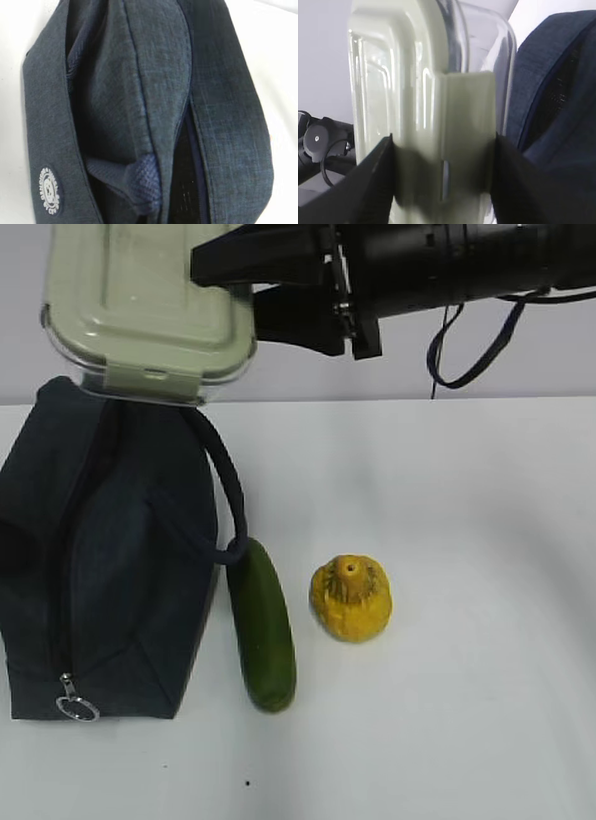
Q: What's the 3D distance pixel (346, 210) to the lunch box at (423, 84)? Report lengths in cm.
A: 4.4 cm
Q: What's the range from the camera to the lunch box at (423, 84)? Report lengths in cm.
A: 8.9 cm
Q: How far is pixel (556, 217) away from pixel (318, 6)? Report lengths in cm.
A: 76.0 cm
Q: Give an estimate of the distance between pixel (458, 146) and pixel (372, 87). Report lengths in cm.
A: 5.8 cm
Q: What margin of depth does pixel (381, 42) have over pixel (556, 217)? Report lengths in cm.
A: 4.5 cm
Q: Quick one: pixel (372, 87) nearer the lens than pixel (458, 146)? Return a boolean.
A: False
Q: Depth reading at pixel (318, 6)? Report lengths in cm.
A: 66.1 cm
